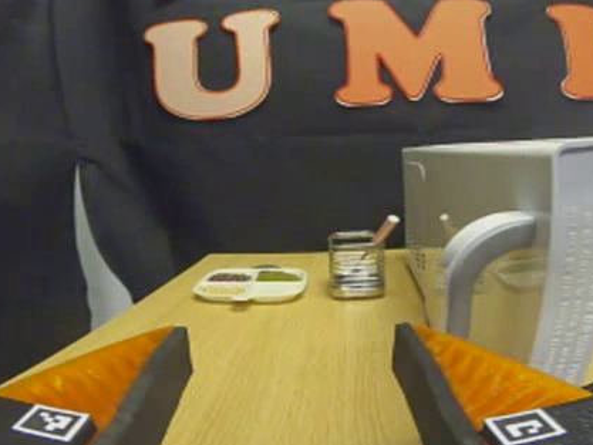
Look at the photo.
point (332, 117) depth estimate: 990 mm
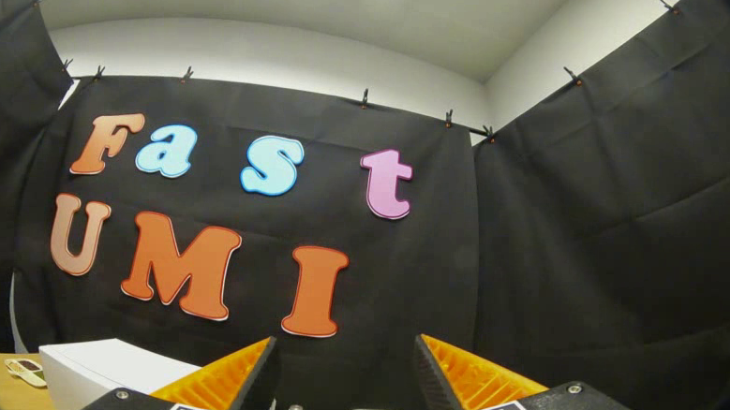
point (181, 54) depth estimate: 1588 mm
